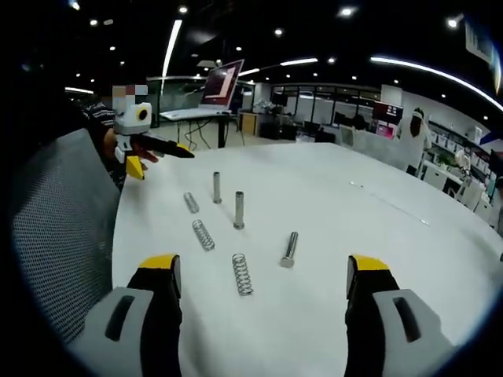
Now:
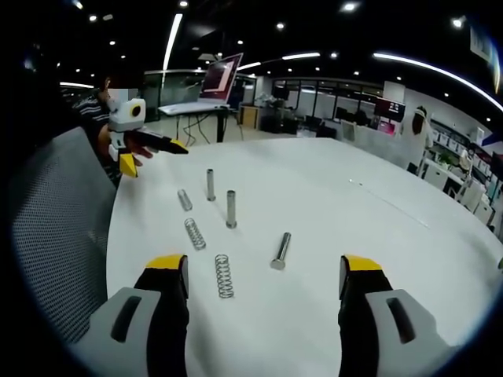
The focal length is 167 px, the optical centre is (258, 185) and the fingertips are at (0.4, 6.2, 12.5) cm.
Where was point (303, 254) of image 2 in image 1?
[310, 253]
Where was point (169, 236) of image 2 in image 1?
[176, 237]
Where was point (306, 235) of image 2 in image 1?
[312, 234]
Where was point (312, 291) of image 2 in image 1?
[320, 289]
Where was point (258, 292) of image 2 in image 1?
[269, 290]
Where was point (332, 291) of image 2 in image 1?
[339, 290]
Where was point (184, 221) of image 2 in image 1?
[192, 223]
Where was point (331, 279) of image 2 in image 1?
[337, 278]
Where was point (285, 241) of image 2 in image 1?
[293, 240]
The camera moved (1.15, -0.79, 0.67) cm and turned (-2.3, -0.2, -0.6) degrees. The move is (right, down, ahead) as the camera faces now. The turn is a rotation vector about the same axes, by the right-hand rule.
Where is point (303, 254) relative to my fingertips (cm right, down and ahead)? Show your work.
In image 1: (310, 253)
Lens distortion: small
Corrected for the turn = (310, 253) rotated by (2.3, 0.2, 0.6) degrees = (309, 246)
Parallax in y = 246 - 254 = -8 px, too small to triangulate
Depth by eye ~ 20.5 cm
Right of the camera ~ 6.2 cm
Down from the camera ~ 9.3 cm
From the fingertips = (right, down, depth) - fingertips = (6.2, 9.3, 20.5) - (0.4, 6.2, 12.5) = (5.8, 3.1, 8.0) cm
If I closed now, would that point be between the fingertips? no
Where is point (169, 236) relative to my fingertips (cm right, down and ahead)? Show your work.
In image 1: (176, 237)
Lens distortion: too large to triangulate
Depth by eye ~ 20.8 cm
Right of the camera ~ -12.8 cm
Down from the camera ~ 7.2 cm
From the fingertips = (right, down, depth) - fingertips = (-12.8, 7.2, 20.8) - (0.4, 6.2, 12.5) = (-13.2, 1.0, 8.3) cm
If I closed now, would that point be between the fingertips? no
